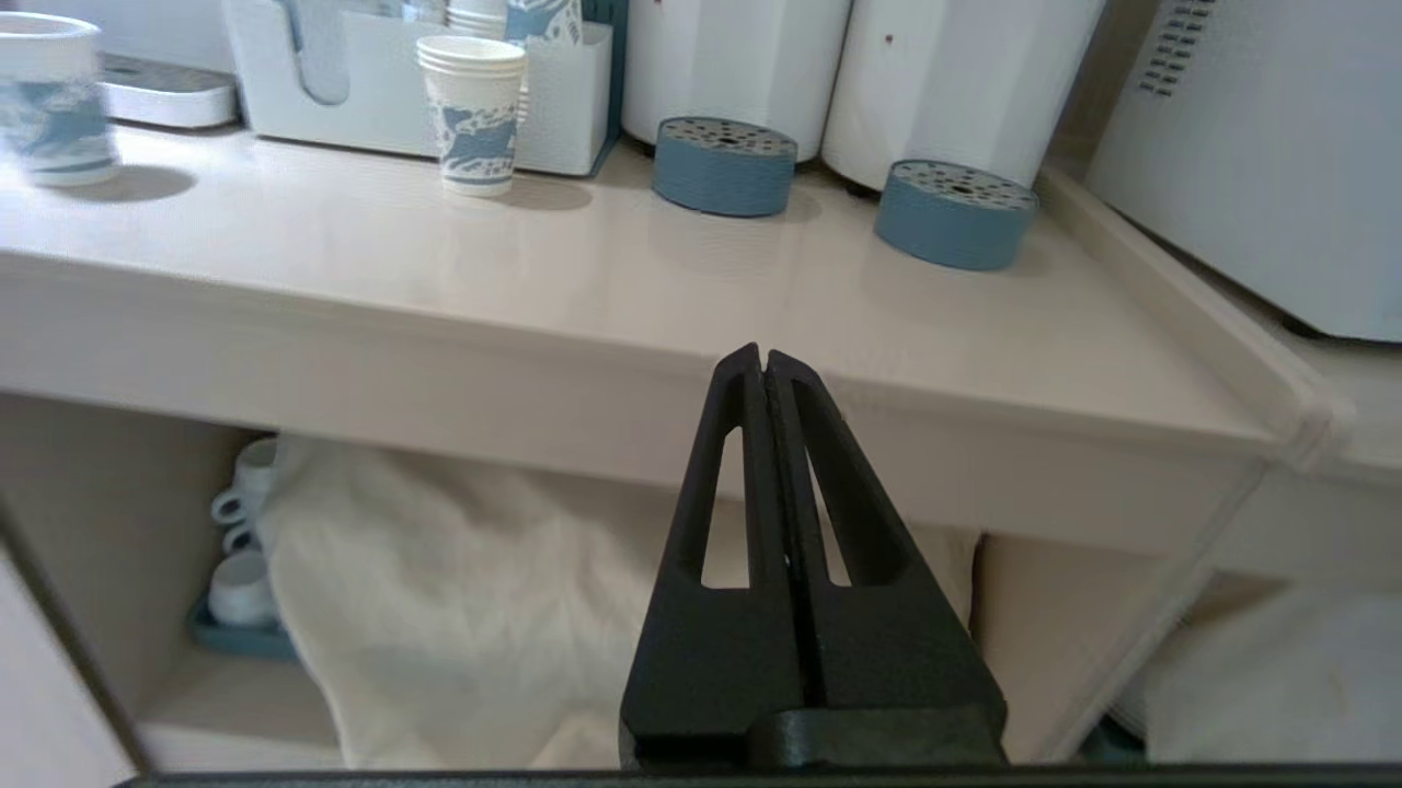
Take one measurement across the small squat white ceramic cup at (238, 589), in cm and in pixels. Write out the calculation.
Actual size ≈ 7.2 cm
Opposite edges: (231, 556), (247, 627)
Apparent size = √((247 - 231)² + (627 - 556)²) = 73 px
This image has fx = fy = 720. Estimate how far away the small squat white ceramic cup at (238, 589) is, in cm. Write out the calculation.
Distance from the camera = focal length × actual size / apparent size = 720 × 7.2 / 73 = 71.0 cm
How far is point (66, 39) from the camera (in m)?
0.418
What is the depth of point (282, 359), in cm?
41.1
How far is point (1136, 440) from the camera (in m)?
0.406
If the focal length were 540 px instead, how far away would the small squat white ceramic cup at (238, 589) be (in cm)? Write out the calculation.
Distance from the camera = focal length × actual size / apparent size = 540 × 7.2 / 73 = 53.3 cm
